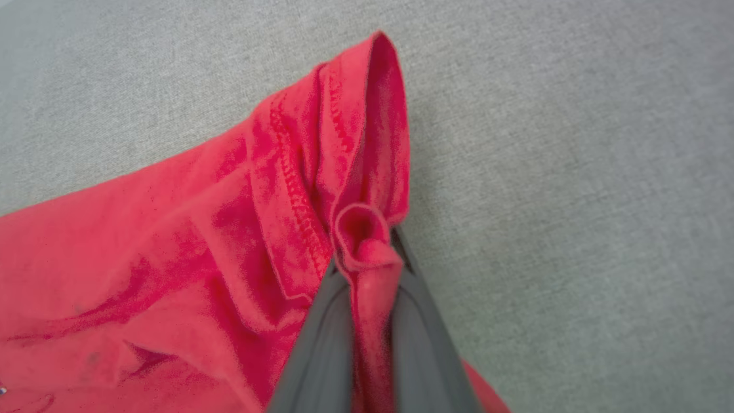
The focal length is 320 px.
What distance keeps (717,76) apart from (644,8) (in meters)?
0.046

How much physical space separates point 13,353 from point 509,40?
27.8 centimetres

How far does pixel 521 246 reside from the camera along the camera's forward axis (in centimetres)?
12.8

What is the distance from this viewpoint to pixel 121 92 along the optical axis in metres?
0.191

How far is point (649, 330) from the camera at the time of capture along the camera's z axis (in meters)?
0.114

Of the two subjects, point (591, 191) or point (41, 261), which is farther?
point (41, 261)

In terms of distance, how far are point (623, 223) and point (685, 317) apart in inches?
1.55

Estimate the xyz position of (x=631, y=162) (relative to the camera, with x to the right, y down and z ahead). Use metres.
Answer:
(0.107, -0.018, 0.127)

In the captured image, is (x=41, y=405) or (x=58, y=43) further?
(x=58, y=43)

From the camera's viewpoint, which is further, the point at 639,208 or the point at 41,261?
the point at 41,261

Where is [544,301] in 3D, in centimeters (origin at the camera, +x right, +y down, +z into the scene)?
(6.8, 3.7, 12.2)

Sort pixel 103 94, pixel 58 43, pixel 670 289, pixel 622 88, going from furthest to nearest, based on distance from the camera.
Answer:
pixel 58 43 → pixel 103 94 → pixel 622 88 → pixel 670 289

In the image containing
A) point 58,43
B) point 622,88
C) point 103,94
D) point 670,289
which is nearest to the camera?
point 670,289

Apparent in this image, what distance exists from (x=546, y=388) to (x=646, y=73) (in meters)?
0.139

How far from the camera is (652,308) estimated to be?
0.115 metres

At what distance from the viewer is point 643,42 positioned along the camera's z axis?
0.462ft

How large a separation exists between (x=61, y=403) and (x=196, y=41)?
200 mm

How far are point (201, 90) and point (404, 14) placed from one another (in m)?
0.117

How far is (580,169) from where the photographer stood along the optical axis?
0.130 meters

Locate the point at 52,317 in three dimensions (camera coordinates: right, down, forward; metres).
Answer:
(-0.146, 0.052, 0.143)

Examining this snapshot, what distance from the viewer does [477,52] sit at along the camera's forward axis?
0.153 metres

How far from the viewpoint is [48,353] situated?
0.139 meters

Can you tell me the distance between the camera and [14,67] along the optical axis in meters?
0.237
